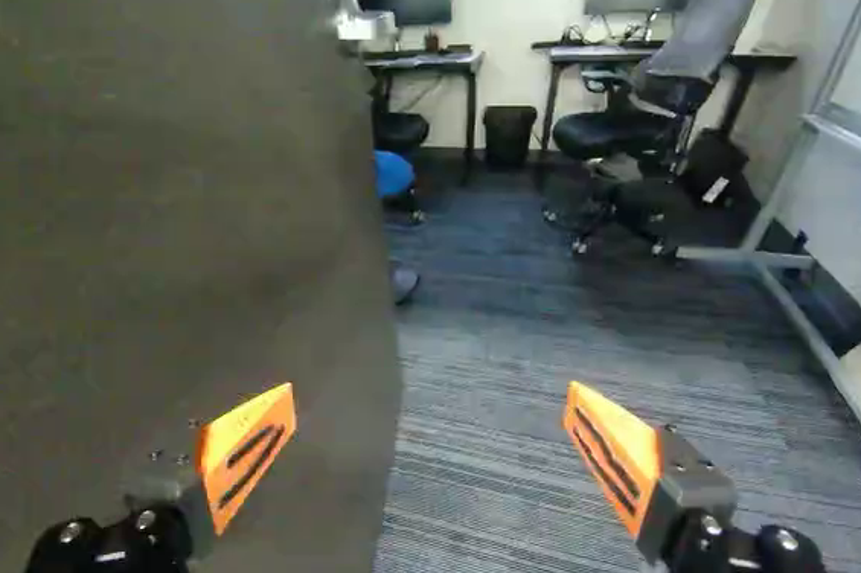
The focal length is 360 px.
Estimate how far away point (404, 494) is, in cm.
98.7
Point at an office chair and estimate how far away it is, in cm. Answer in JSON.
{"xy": [652, 98], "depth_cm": 162.3}
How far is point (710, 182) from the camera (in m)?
2.120
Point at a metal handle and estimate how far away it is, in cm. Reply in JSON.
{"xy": [364, 26], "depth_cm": 53.1}
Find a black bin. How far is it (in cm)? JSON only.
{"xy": [509, 134], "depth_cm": 261.2}
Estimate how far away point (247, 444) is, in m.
0.146
